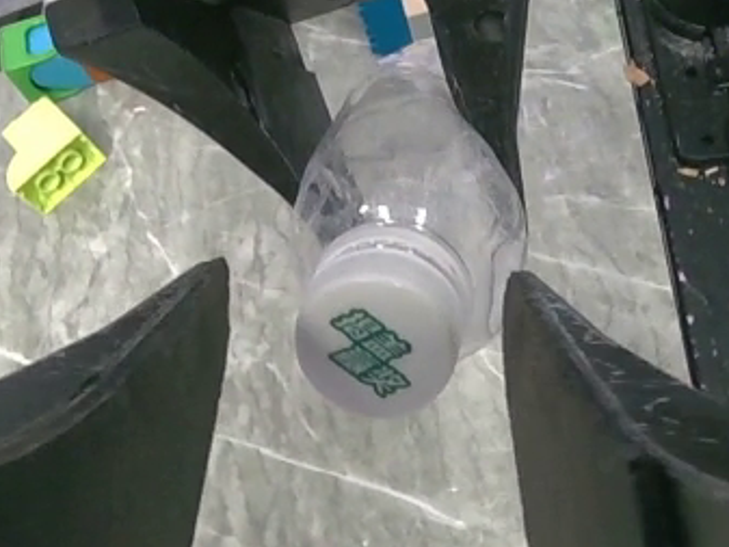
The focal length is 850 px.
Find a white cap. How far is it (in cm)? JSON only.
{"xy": [386, 303], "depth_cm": 14.8}
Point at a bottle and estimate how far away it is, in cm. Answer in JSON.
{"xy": [409, 206], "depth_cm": 17.5}
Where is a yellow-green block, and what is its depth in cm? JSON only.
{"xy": [52, 156], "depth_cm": 46.3}
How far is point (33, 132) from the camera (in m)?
0.46
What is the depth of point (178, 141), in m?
0.48
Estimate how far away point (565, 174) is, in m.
0.43
